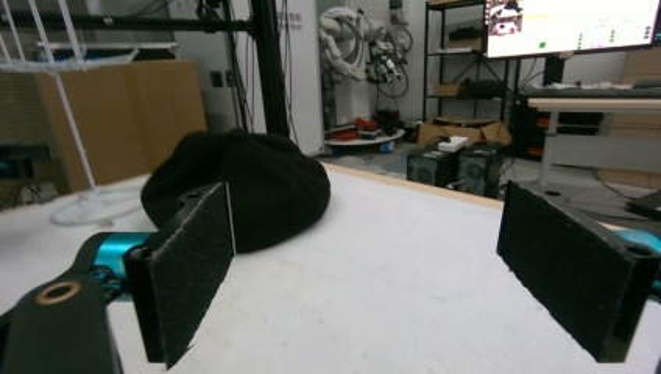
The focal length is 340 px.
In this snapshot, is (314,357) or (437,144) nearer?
(314,357)

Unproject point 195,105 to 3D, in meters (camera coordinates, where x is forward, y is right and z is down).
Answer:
(2.011, -0.802, -0.481)

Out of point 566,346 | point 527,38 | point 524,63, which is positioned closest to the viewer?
point 566,346

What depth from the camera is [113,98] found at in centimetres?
172.3

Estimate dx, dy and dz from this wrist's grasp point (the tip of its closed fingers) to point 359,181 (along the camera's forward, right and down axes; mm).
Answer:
(441, 38, -14)

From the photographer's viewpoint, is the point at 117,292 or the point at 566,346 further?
the point at 566,346

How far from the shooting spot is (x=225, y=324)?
0.870 ft

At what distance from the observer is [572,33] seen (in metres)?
1.410

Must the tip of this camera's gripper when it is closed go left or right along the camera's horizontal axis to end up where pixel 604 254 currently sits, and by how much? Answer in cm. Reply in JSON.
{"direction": "right", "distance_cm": 4.4}

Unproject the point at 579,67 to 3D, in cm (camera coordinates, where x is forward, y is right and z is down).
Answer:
(249.8, 184.6, -87.9)

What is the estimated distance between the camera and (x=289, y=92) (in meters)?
2.432

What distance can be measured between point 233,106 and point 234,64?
869 mm

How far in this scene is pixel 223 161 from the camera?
378mm

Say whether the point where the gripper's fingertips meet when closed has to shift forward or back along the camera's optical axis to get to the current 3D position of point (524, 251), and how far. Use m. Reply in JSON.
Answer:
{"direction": "back", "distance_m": 0.022}

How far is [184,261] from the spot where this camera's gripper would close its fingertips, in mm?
57

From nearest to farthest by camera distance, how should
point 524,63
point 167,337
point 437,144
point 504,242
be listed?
1. point 167,337
2. point 504,242
3. point 437,144
4. point 524,63

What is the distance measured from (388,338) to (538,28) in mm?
1698

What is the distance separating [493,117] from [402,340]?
3.241 metres

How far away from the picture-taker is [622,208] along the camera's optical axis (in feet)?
5.931

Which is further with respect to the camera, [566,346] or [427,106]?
[427,106]

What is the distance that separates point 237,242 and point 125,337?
12.8 centimetres

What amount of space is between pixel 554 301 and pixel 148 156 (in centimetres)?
212.4

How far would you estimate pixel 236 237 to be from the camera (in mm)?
353

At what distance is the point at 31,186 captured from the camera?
6.647ft

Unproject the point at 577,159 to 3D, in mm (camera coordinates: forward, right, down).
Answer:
(1617, 1187, -126)

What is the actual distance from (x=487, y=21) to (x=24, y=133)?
2.904m

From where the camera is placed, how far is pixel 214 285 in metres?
0.087
